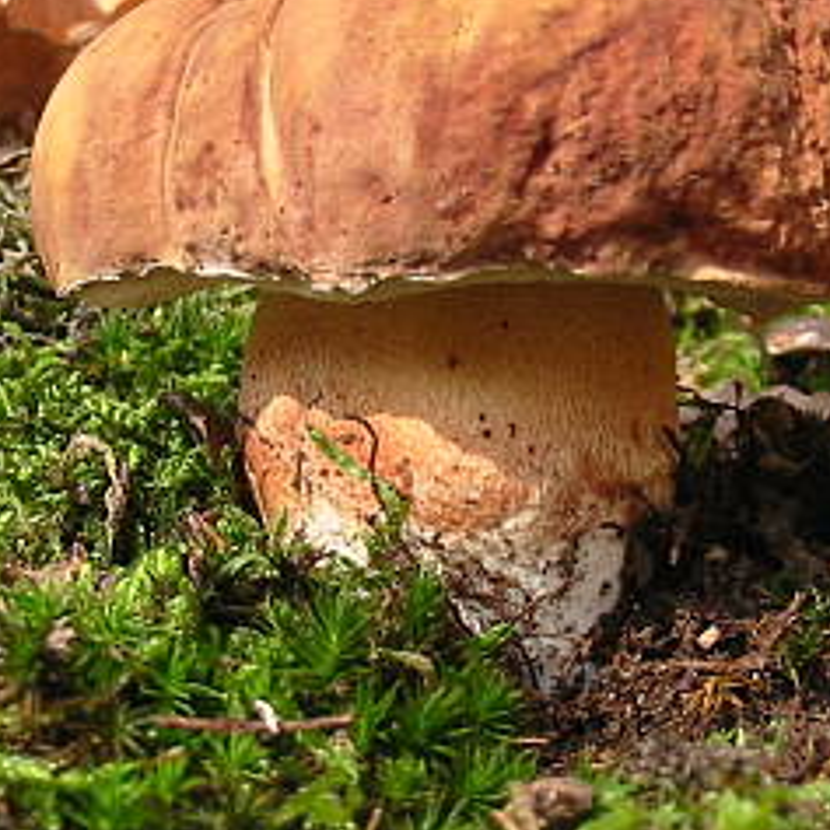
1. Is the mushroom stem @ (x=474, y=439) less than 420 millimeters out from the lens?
Yes
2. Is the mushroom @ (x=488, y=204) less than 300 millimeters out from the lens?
Yes
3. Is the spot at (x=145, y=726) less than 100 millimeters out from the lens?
No
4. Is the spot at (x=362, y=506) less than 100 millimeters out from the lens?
No
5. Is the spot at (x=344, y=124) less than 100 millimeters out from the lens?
No
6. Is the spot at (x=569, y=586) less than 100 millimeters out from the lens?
No
